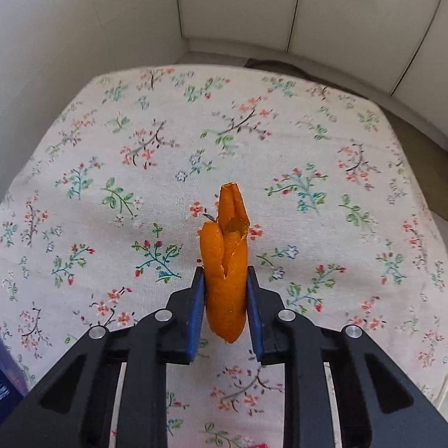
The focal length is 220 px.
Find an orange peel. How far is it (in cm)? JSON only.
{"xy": [222, 237], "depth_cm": 11.1}
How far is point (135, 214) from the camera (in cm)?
16.1
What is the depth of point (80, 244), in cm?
15.7
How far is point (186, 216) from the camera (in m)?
0.16
